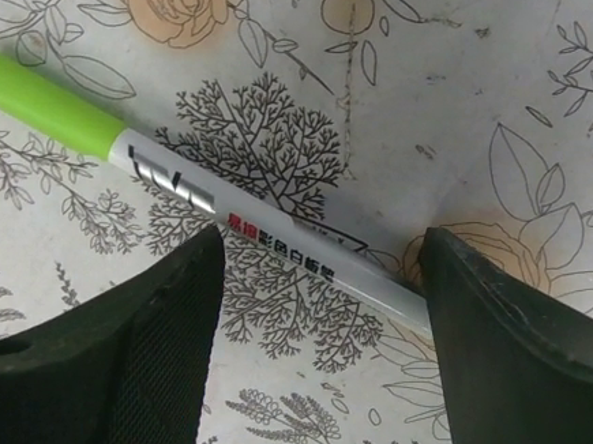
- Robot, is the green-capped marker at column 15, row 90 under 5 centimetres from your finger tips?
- Nope.
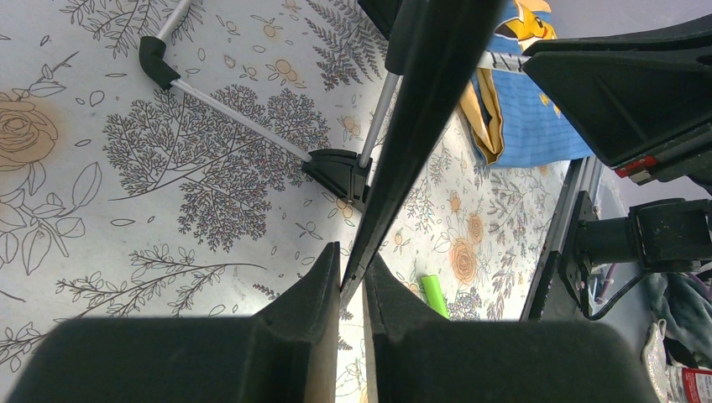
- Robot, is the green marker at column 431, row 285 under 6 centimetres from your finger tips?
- Nope.
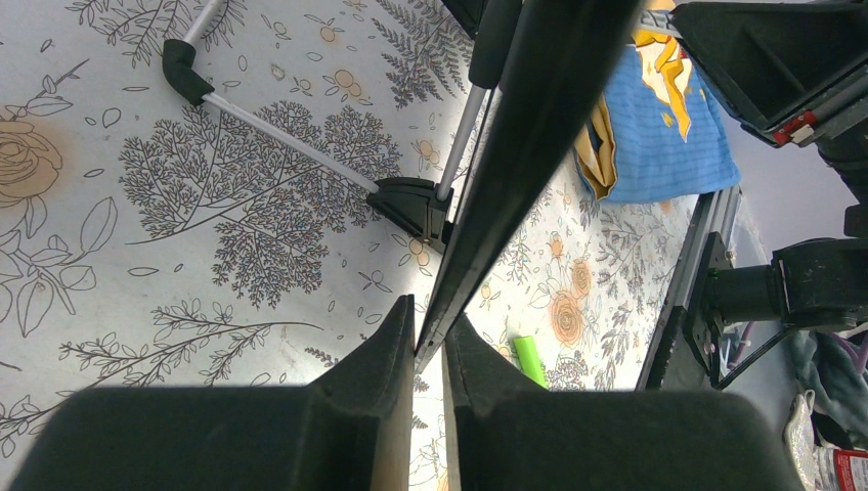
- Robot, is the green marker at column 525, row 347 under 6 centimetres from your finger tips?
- Nope.
